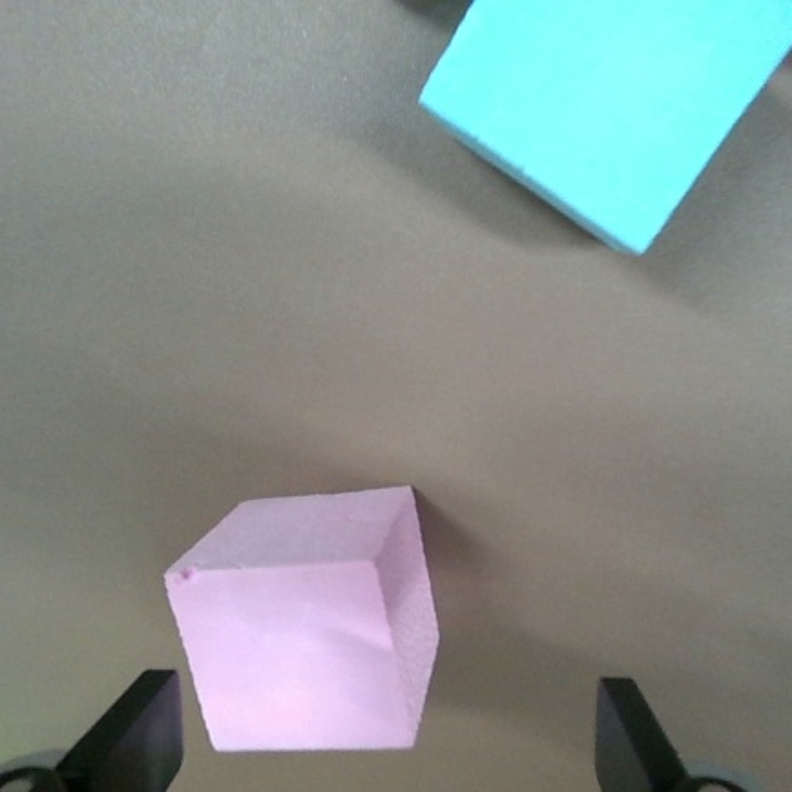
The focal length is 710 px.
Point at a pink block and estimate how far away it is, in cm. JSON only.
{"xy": [312, 621], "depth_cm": 19.6}
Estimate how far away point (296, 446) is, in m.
0.245
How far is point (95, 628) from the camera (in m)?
0.279
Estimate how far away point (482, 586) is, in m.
0.249
